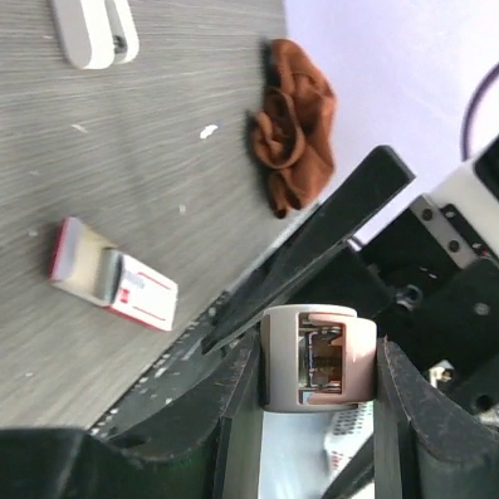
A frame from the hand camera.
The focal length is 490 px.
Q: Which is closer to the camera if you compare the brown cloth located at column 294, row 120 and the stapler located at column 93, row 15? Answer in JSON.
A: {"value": "stapler"}
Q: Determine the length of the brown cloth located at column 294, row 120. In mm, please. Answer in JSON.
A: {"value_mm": 194}
